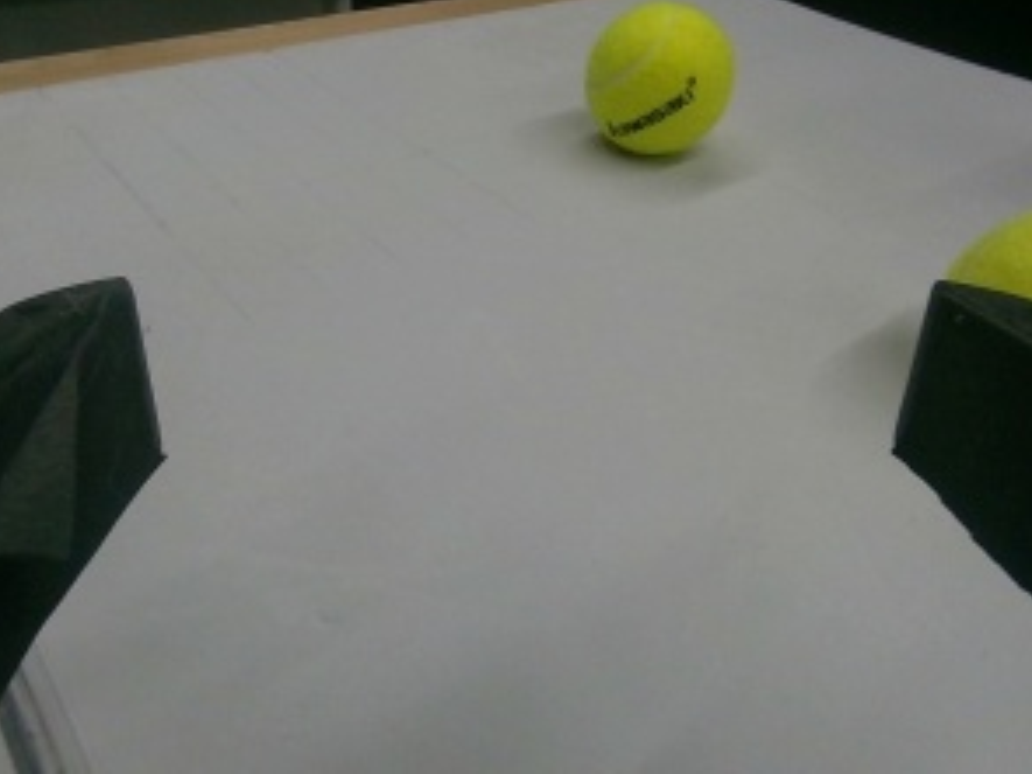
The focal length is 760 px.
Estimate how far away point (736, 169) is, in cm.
36.3
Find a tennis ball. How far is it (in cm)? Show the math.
Pixel: (659, 64)
Edges: (659, 1), (659, 152)
Span in pixels = 152 - 1 = 151 px
Real span ~ 6.4 cm
Distance = focal length * real span / span in pixels = 760 * 6.4 / 151 = 32.2 cm
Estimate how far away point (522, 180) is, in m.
0.335
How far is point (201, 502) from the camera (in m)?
0.187
